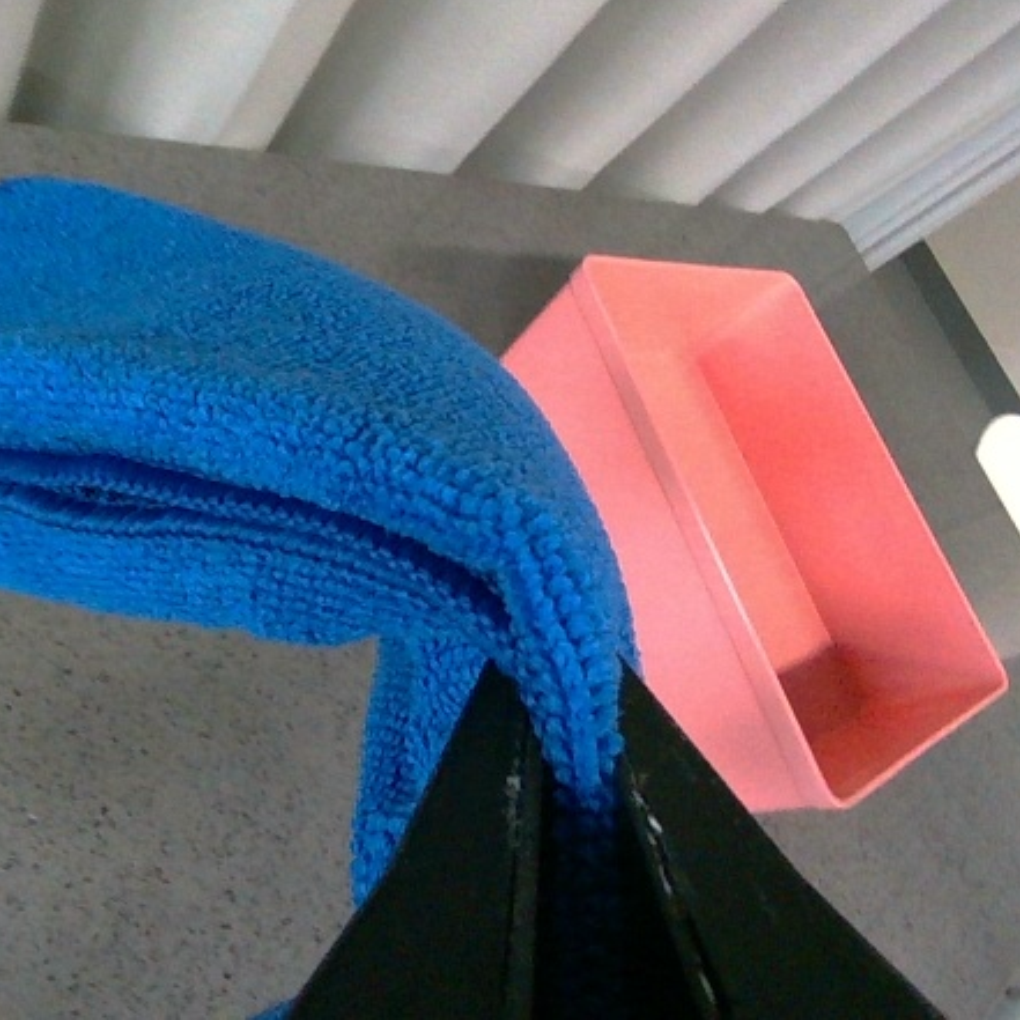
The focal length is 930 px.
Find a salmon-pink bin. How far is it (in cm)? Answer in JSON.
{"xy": [812, 639], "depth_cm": 68.4}
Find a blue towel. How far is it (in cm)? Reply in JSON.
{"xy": [82, 394], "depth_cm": 11.2}
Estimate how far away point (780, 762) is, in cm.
46.7
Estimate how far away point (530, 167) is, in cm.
73.9
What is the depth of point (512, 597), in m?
0.084
